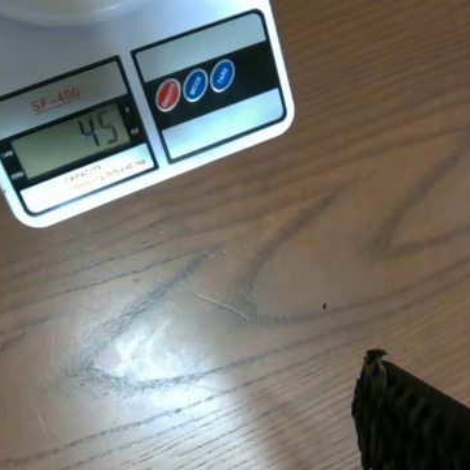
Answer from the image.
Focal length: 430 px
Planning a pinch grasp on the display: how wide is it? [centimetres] 1.8 centimeters
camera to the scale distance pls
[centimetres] 19.7 centimeters
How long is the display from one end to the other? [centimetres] 5.0 centimeters
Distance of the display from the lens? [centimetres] 19.8 centimeters
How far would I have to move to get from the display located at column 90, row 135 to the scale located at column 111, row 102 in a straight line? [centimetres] 1.8 centimeters
